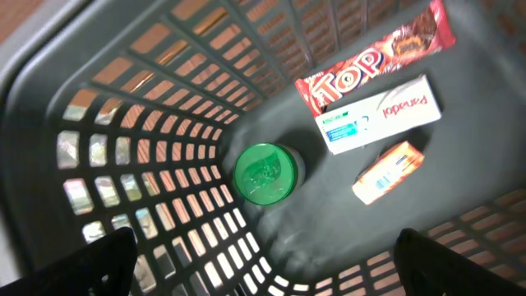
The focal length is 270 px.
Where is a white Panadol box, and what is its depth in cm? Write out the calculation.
Pixel: (400, 109)
Edge pixels: (324, 138), (433, 96)
Apparent size = √((433 - 324)² + (138 - 96)²) = 117 px
True size ≈ 12.4 cm
Depth = focal length × true size / apparent size = 270 × 12.4 / 117 = 28.6 cm
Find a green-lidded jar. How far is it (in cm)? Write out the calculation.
Pixel: (269, 168)
Edge pixels: (269, 143), (269, 204)
Apparent size = 204 - 143 = 61 px
True size ≈ 6.2 cm
Depth = focal length × true size / apparent size = 270 × 6.2 / 61 = 27.4 cm
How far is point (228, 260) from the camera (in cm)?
28.6
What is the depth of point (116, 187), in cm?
21.7
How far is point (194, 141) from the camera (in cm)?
32.2
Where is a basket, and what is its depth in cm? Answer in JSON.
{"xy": [136, 90], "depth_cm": 21.0}
